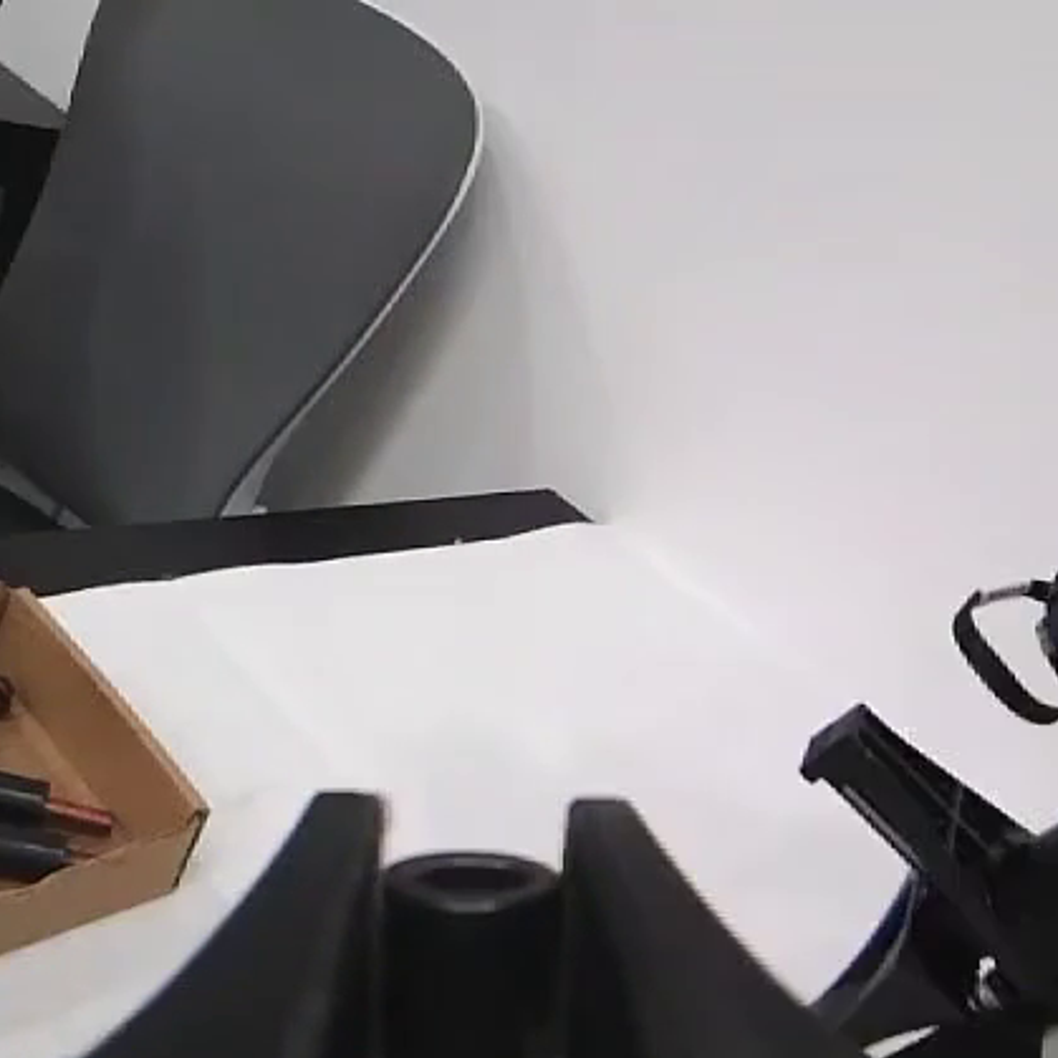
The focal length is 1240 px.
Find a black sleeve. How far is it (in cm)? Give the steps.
Position in the image: (470, 1011)
Opposite edges: (380, 1031), (561, 1031)
Size in the image = 561 − 380 = 181 px
Real size ≈ 1.5 cm
Distance = focal length × real size / size in the image = 1240 × 1.5 / 181 = 10.3 cm
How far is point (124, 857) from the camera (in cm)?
44.4
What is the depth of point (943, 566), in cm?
76.6
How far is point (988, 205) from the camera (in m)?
0.73
